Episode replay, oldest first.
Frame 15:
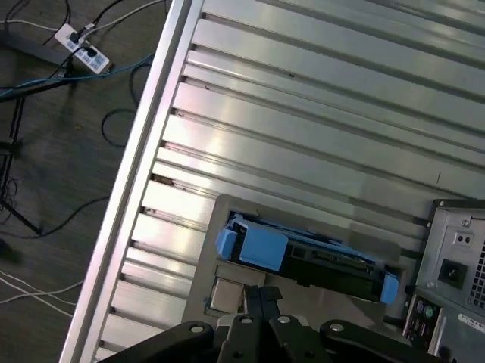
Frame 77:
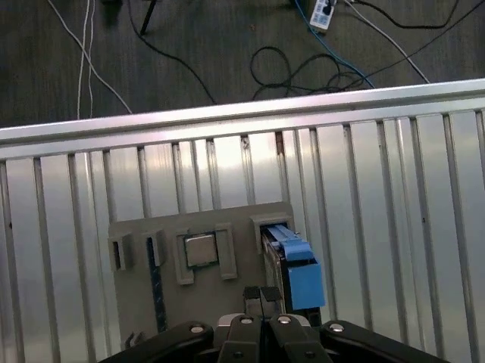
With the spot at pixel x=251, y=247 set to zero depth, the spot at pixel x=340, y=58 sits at 868 millimetres.
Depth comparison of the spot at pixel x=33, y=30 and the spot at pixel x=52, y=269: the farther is the spot at pixel x=33, y=30.
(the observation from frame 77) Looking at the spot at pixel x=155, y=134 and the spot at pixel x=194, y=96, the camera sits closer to the spot at pixel x=155, y=134.
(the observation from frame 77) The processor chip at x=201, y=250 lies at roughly 324 millimetres from the camera.
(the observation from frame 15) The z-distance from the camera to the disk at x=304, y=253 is 190 millimetres.
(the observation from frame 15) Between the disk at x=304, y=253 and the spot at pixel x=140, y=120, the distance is 251 millimetres.
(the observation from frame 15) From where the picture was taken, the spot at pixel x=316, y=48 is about 356 millimetres away.
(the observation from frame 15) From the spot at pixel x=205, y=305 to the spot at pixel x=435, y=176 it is 302 millimetres.
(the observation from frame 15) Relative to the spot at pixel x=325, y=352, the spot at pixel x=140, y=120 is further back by 256 millimetres.
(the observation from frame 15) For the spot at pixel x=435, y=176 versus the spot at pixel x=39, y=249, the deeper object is the spot at pixel x=39, y=249.
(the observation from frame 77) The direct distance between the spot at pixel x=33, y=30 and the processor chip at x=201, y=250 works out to 1356 millimetres.
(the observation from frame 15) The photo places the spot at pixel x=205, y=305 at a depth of 326 millimetres.
